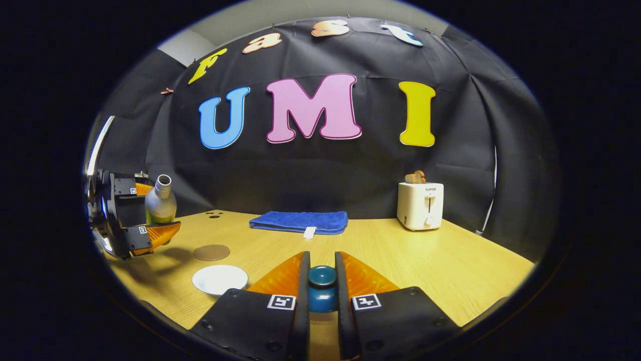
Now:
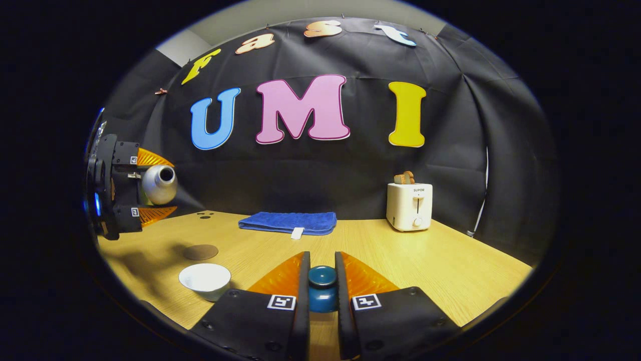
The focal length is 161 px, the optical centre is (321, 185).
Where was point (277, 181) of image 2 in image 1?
[288, 180]
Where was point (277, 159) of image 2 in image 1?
[288, 158]
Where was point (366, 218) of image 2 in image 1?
[377, 218]
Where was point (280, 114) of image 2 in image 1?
[291, 113]
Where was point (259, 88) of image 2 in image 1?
[269, 87]
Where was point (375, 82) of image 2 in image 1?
[385, 81]
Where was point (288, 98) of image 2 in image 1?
[298, 97]
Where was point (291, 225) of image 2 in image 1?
[303, 225]
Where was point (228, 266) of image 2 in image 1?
[242, 267]
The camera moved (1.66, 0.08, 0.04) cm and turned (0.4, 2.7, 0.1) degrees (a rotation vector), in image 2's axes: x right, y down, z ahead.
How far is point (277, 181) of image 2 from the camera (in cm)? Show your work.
In image 1: (288, 180)
Lens distortion: small
Corrected for the turn = (288, 180) rotated by (-0.4, -2.7, -0.1) degrees = (280, 181)
Parallax in x = 280 - 277 = 3 px, too small to triangulate
Estimated depth ≈ 68.8 cm
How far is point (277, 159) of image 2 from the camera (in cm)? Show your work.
In image 1: (288, 158)
Lens distortion: small
Corrected for the turn = (288, 158) rotated by (-0.4, -2.7, -0.1) degrees = (280, 159)
Parallax in x = 280 - 277 = 3 px, too small to triangulate
Estimated depth ≈ 66.4 cm
